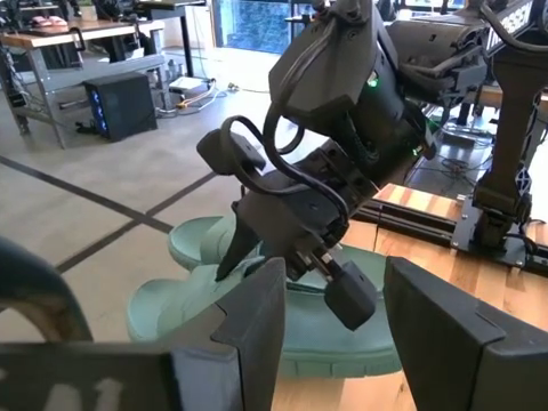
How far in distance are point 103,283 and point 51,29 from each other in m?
2.29

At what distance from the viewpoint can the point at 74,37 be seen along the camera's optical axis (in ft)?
9.90

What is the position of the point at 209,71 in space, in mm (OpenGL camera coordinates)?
(-887, 1873, -5261)

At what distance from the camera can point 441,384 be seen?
6.9 cm

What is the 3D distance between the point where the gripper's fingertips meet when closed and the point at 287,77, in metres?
0.14

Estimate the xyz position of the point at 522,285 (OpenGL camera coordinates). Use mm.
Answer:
(437, -142, -610)

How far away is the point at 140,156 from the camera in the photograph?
317.6 cm

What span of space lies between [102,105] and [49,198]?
3.403ft

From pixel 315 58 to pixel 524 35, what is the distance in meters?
0.32

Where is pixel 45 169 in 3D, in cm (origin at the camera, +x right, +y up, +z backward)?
(-176.5, 27.7, -300.0)

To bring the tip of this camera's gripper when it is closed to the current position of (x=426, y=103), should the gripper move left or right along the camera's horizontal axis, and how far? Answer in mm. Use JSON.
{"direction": "right", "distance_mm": 89}

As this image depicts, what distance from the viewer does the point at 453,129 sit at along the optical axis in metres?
3.19

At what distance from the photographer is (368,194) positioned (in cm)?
27.2

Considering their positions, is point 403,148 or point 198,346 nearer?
point 198,346

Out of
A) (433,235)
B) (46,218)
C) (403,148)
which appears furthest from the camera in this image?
(46,218)

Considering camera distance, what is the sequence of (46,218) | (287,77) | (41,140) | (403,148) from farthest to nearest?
(41,140), (46,218), (403,148), (287,77)

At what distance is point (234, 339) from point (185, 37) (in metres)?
5.14

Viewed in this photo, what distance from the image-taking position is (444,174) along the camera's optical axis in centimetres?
258.2

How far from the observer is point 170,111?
4.03 m

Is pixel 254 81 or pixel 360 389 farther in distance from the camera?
pixel 254 81

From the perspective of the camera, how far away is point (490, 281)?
24.54 inches

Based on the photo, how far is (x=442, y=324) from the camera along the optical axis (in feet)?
0.22

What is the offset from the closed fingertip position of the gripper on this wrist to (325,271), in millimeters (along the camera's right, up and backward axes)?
(21, -30, -170)

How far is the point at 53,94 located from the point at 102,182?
1.20 metres

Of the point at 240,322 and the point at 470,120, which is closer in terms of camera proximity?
the point at 240,322

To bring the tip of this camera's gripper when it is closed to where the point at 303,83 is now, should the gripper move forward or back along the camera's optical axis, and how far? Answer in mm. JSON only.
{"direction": "forward", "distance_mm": 106}

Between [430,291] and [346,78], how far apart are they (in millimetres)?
155
